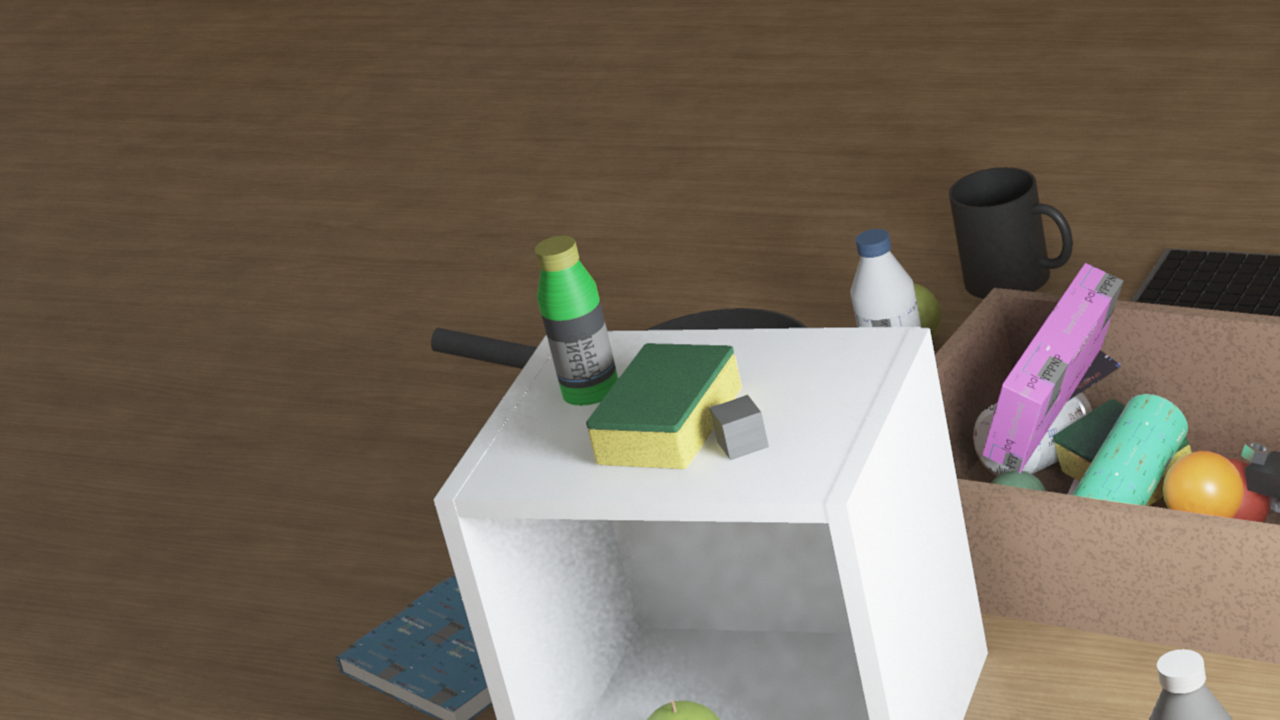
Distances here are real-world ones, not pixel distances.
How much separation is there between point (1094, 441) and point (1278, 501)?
0.513ft

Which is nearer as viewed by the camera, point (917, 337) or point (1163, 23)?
point (917, 337)

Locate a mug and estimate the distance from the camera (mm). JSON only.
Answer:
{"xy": [1004, 231], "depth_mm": 2632}

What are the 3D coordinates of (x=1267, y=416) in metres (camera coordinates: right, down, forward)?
(0.529, 0.048, 2.342)

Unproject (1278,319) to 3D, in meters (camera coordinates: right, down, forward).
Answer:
(0.527, -0.033, 2.296)

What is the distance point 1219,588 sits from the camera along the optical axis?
2.086 m

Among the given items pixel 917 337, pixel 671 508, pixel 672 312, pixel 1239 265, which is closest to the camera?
pixel 671 508

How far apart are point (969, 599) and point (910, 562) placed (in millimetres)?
159

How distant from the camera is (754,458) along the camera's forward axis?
1.935 m

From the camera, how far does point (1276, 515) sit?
88.91 inches

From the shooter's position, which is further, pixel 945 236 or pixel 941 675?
pixel 945 236

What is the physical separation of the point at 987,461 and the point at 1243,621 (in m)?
0.320

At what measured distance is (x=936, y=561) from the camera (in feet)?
6.739

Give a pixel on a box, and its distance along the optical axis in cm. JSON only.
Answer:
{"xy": [1051, 368], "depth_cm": 223.5}

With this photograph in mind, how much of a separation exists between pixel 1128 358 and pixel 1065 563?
0.971 ft

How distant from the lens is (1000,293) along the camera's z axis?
2.431 meters

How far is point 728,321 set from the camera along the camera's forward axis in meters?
2.526

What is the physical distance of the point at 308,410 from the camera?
9.075 feet

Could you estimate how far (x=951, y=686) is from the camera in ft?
6.850
